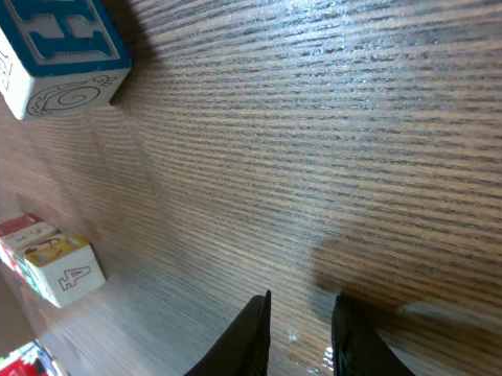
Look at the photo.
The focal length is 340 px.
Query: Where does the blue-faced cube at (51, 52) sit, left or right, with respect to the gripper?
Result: Left.
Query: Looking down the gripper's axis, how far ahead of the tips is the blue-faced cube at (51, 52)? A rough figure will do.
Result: 0.03 meters.
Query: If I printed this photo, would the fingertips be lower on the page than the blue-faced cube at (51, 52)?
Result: Yes.
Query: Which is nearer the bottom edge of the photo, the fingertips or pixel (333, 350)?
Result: Pixel (333, 350).
